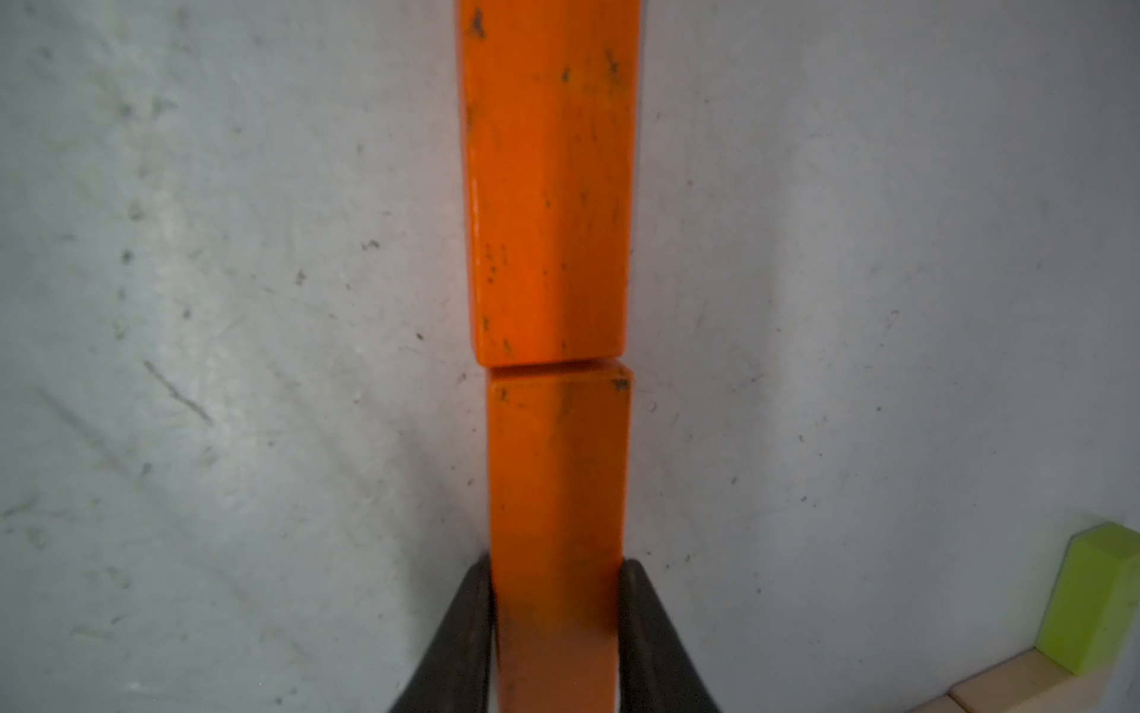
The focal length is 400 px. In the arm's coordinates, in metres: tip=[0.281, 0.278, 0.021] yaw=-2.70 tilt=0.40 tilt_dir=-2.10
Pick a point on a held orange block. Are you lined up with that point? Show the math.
Held orange block: pixel (558, 480)
Going straight down, the gripper lands at: (556, 583)
Offset right in the image ≈ -0.003 m
Offset up in the image ≈ 0.031 m
Image right, in the arm's axes = (cos(yaw), sin(yaw)) = (cos(-2.70), sin(-2.70)) = (-0.904, -0.427)
Image up, in the arm's axes = (-sin(yaw), cos(yaw)) = (0.427, -0.904)
Move = offset right × image right + offset up × image up = -0.003 × (-0.904, -0.427) + 0.031 × (0.427, -0.904) = (0.016, -0.027) m
Goal = tip + move = (0.281, 0.278) + (0.016, -0.027) = (0.297, 0.251) m
Length of the move = √(0.016² + (-0.027)²) = 0.031 m
Lined up (within 0.02 m)? 0.031 ≥ 0.02, so no
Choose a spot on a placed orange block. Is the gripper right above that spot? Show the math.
Placed orange block: pixel (548, 184)
Going straight down, the gripper lands at: (556, 583)
Offset right in the image ≈ -0.004 m
Offset up in the image ≈ 0.082 m
Image right, in the arm's axes = (cos(yaw), sin(yaw)) = (cos(-2.70), sin(-2.70)) = (-0.904, -0.427)
Image up, in the arm's axes = (-sin(yaw), cos(yaw)) = (0.427, -0.904)
Move = offset right × image right + offset up × image up = -0.004 × (-0.904, -0.427) + 0.082 × (0.427, -0.904) = (0.039, -0.072) m
Goal = tip + move = (0.281, 0.278) + (0.039, -0.072) = (0.320, 0.206) m
Length of the move = √(0.039² + (-0.072)²) = 0.082 m
Lined up (within 0.02 m)? 0.082 ≥ 0.02, so no
